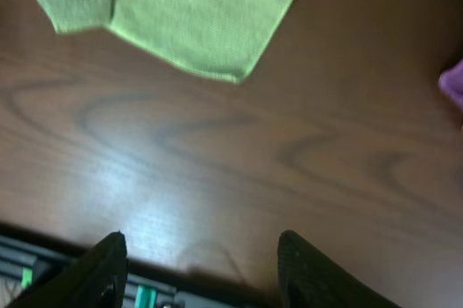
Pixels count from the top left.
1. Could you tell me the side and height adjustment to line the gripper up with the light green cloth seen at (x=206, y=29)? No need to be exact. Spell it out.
right: six millimetres, up: sixty millimetres
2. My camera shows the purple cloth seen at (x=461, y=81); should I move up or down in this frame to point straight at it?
up
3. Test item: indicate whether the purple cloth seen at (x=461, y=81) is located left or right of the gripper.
right
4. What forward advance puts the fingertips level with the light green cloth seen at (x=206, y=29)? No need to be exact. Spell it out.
two hundred forty-five millimetres
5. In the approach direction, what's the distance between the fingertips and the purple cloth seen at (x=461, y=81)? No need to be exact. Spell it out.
one hundred eighty-five millimetres
